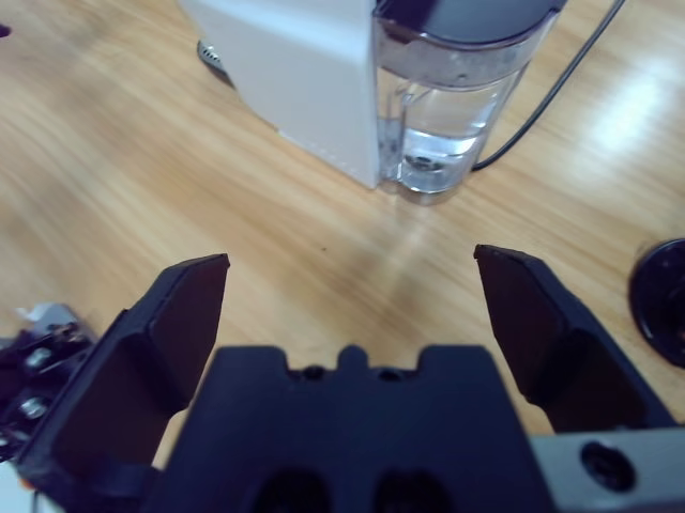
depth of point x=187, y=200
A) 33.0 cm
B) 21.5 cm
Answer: A
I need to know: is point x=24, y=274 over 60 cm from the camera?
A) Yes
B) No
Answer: B
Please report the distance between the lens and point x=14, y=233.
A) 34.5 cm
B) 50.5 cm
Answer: A
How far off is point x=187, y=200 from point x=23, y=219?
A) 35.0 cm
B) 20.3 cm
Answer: B
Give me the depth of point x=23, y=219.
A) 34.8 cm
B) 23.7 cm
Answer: A
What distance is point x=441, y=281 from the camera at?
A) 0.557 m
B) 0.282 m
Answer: B
